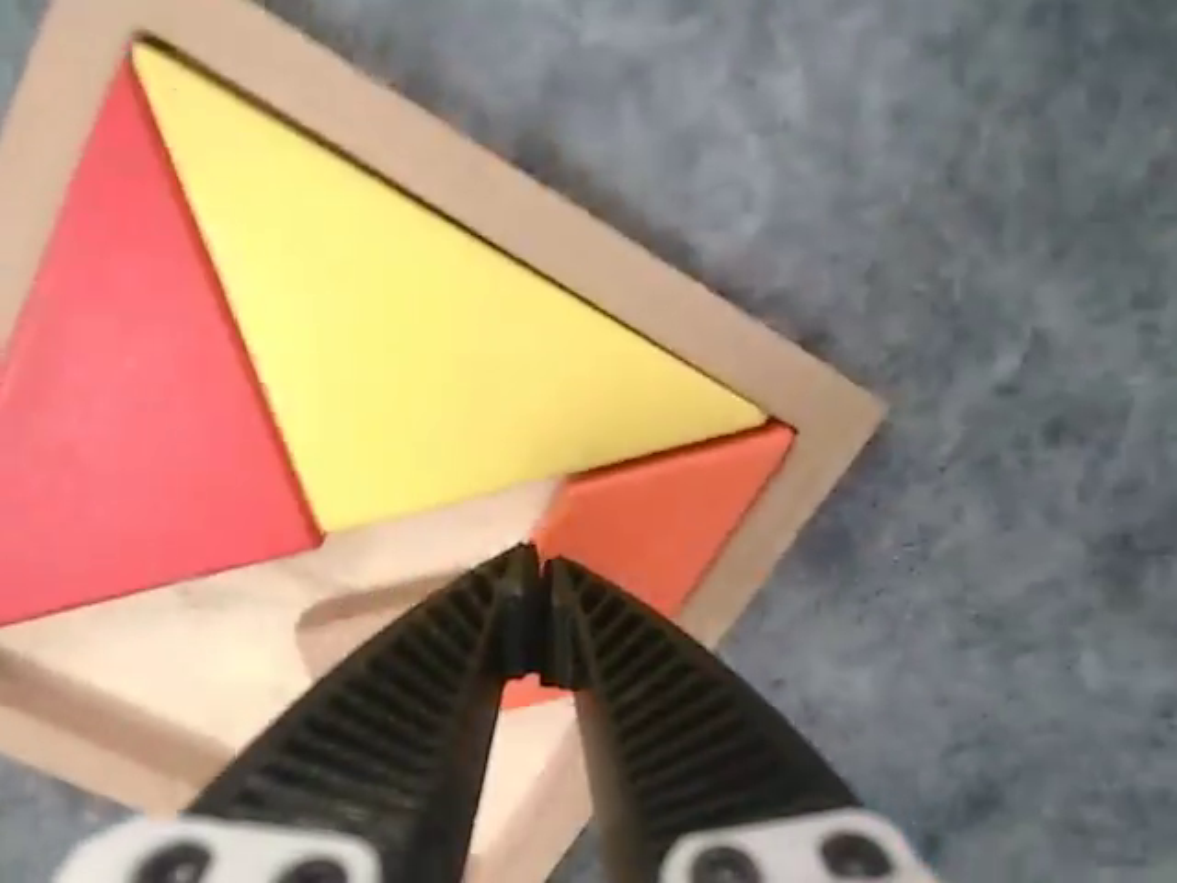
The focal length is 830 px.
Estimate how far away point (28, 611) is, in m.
0.124
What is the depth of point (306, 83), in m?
0.105
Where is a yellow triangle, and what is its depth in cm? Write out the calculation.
Pixel: (431, 376)
Opposite edges: (300, 480), (454, 225)
Size in pixels = √((454 − 300)² + (480 − 225)²) = 298 px
Real size ≈ 4.3 cm
Distance from the camera = focal length × real size / size in pixels = 830 × 4.3 / 298 = 12.0 cm
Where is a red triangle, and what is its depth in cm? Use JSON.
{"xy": [144, 470], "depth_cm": 11.8}
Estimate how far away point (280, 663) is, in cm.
13.7
